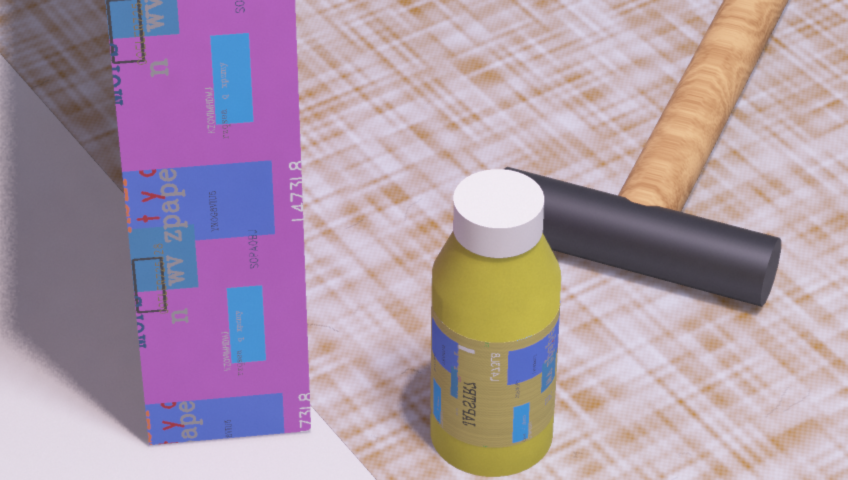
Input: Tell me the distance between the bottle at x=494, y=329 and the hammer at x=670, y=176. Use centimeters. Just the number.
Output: 16.2
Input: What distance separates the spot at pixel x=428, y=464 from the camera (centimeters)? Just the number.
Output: 90.3
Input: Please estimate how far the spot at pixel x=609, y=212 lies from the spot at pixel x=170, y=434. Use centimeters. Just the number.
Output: 18.9
